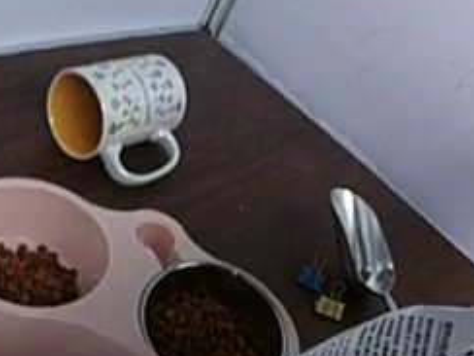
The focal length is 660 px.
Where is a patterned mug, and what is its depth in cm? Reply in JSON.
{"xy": [119, 107], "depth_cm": 57.6}
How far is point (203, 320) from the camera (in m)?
0.483
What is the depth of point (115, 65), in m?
0.599
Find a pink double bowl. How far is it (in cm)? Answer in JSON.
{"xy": [80, 345], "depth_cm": 42.5}
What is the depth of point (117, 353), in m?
0.427
